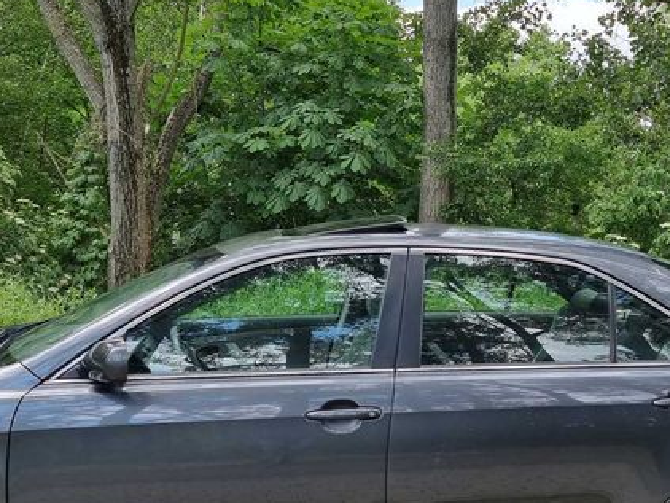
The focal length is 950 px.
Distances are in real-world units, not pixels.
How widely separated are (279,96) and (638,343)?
8.46 metres

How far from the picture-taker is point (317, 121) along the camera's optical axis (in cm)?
1094

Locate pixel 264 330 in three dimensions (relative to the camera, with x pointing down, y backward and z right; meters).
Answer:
(0.30, -3.60, -0.27)

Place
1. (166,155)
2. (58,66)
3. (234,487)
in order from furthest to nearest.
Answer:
1. (58,66)
2. (166,155)
3. (234,487)

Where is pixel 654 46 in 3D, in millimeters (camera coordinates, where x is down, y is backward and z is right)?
(-2488, -11699, 3903)

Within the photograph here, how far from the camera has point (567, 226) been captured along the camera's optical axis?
41.0ft

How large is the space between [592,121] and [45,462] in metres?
10.1

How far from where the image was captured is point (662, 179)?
10759 mm

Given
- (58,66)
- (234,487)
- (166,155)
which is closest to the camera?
(234,487)

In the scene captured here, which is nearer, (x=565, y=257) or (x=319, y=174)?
(x=565, y=257)

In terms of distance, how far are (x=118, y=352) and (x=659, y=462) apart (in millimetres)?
1930

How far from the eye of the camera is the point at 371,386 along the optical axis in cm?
337

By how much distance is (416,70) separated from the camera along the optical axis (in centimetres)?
1256

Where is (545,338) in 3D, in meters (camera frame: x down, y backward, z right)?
(0.32, -3.53, 0.78)

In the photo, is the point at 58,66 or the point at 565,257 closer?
the point at 565,257

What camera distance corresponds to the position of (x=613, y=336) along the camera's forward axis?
353cm

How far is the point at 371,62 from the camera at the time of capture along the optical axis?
38.4ft

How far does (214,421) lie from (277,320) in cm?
53

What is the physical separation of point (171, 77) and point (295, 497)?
892cm

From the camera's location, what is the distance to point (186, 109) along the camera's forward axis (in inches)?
464

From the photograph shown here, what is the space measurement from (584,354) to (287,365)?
1095 millimetres

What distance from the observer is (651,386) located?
3.40m

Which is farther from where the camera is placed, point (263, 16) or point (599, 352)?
point (263, 16)
